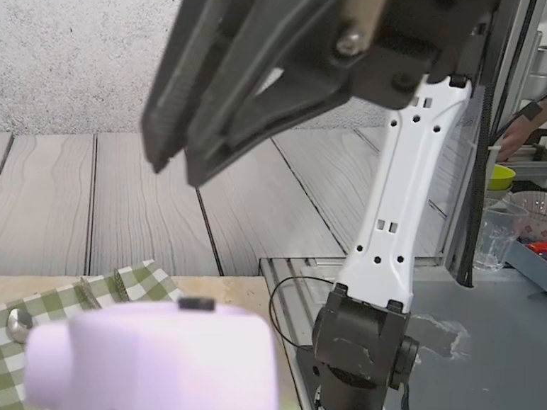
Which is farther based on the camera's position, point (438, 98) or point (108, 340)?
point (438, 98)

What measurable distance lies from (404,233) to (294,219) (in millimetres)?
347

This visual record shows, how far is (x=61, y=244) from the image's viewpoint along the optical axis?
28.36 inches

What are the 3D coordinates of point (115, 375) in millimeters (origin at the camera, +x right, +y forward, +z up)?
(-22, 64, -23)

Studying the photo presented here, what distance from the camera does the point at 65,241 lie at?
0.721m

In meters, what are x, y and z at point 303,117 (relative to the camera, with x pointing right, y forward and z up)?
(0.007, 0.156, 0.025)

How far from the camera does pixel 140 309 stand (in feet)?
0.233

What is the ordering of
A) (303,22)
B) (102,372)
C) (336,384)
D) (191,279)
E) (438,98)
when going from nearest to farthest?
(102,372), (303,22), (438,98), (336,384), (191,279)

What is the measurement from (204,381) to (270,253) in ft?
2.456

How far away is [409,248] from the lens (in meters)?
0.466

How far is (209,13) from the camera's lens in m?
0.116

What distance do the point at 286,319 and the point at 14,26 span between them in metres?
0.529

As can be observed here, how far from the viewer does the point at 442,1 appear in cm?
16.4

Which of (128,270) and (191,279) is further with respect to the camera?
(191,279)

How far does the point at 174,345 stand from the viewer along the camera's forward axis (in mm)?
65

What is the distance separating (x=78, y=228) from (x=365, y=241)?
0.463 meters

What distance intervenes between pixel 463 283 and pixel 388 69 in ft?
2.179

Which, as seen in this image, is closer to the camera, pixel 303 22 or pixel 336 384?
pixel 303 22

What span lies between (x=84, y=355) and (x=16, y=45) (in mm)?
670

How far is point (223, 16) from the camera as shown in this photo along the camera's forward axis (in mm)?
120

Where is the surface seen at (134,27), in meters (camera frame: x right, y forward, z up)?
(-0.189, 0.630, 0.225)

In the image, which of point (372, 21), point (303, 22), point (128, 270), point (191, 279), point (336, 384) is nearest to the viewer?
point (303, 22)

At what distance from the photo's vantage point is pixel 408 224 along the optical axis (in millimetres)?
463
